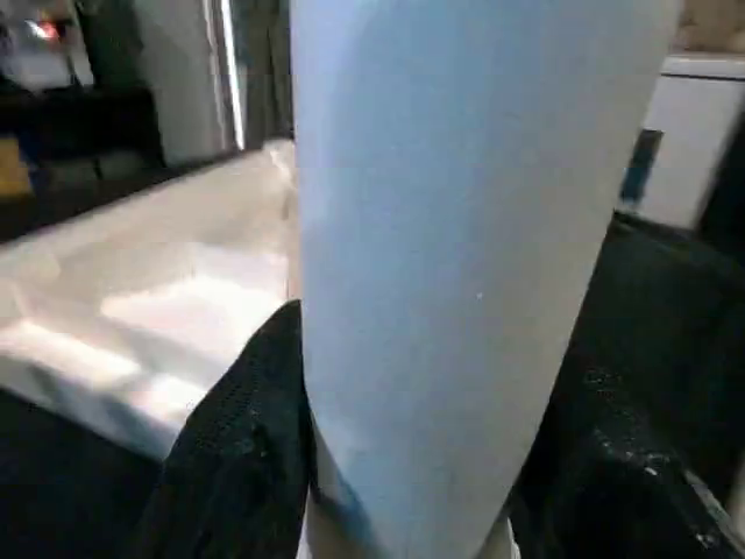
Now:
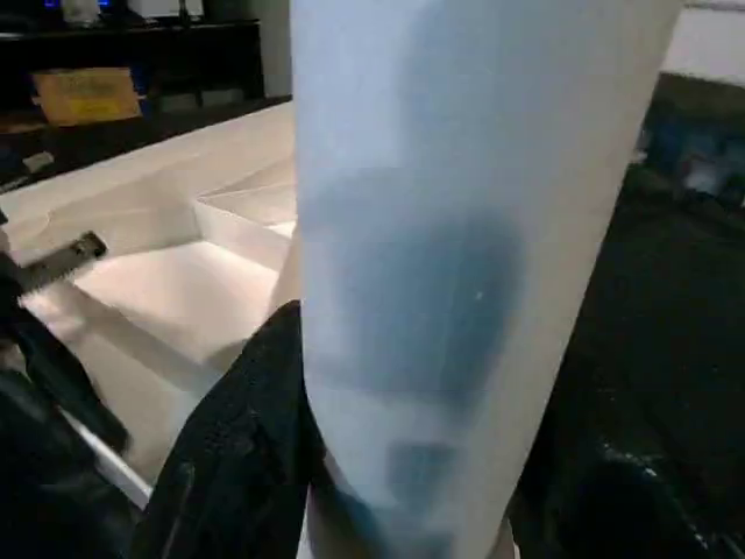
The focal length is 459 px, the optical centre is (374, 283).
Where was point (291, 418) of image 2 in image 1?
on the gripper
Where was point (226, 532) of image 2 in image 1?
on the gripper
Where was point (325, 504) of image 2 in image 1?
on the gripper
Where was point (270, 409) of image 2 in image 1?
on the gripper
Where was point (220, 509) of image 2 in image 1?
on the gripper
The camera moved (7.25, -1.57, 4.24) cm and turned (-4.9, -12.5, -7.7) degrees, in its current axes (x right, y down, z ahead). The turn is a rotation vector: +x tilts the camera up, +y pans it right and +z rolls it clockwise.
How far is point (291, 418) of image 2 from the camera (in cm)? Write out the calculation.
Same point in image 1: it moves with the camera, so can't triangulate
Depth ≈ 6.6 cm
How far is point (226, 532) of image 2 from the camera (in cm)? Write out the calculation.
Same point in image 1: it moves with the camera, so can't triangulate
Depth ≈ 5.3 cm
